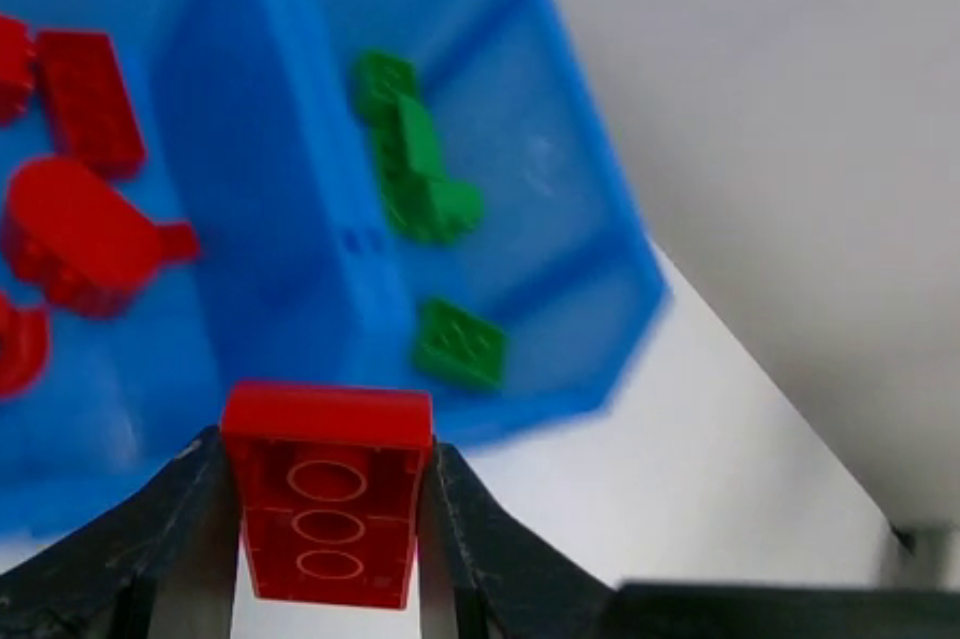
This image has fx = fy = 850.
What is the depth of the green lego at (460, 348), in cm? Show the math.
True span ≈ 3.6 cm
Endpoints: (451, 382), (470, 314)
Apparent span = √((470 - 451)² + (382 - 314)²) = 71 px
Distance from the camera = focal length × true span / apparent span = 850 × 3.6 / 71 = 43.1 cm
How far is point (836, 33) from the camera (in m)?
0.472
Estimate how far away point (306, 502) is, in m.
0.146
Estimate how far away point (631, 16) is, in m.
0.531
